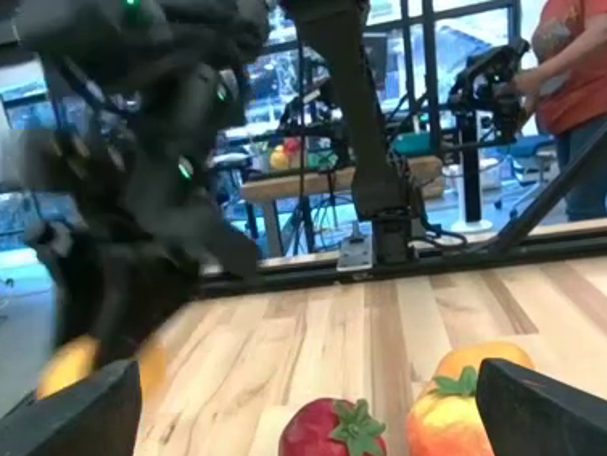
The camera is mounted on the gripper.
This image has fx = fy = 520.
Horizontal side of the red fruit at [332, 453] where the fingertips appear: left
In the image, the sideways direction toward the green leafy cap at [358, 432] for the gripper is right.
